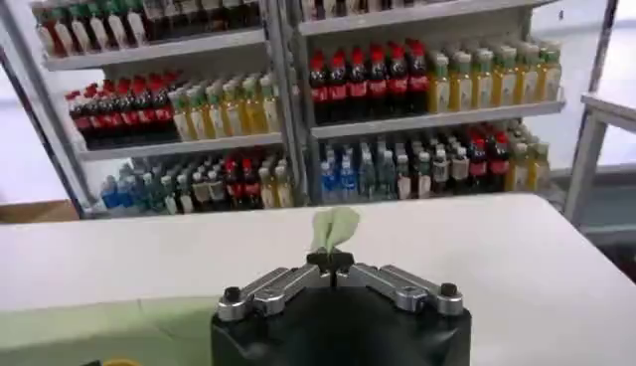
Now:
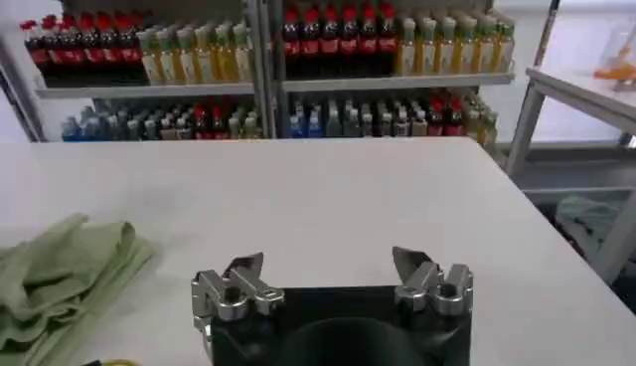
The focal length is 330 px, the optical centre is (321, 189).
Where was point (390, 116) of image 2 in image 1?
[427, 156]
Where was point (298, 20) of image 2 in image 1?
[324, 65]
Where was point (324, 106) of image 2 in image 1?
[356, 150]
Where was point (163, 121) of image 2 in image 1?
[195, 175]
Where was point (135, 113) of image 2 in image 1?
[168, 169]
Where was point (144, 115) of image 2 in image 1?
[176, 171]
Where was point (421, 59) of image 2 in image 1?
[458, 94]
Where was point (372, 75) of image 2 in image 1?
[405, 114]
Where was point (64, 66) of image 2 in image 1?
[103, 129]
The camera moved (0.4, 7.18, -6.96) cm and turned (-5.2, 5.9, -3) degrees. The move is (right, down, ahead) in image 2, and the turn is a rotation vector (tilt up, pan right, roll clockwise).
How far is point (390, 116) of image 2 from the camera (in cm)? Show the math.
Same point in image 1: (427, 156)
Lens distortion: small
Without the rotation = (427, 156) rotated by (5.2, -5.9, 3) degrees = (394, 131)
Shift in y = 131 - 116 = 15 px
Pixels from centre = 131 - 189 = -58 px
Depth = (focal length · move down - pixels from centre · move ahead) / shift = (330 · 7.18 - (-58) · (-6.96)) / 15 = (2369.4 - 403.68) / 15 = 1965.72 / 15 = 131.0 cm
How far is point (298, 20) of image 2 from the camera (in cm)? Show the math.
Same point in image 1: (324, 65)
Lens distortion: small
Without the rotation = (324, 65) rotated by (5.2, -5.9, 3) degrees = (297, 28)
Shift in y = 28 - 20 = 8 px, too small to triangulate
Estimated depth ≈ 120.2 cm
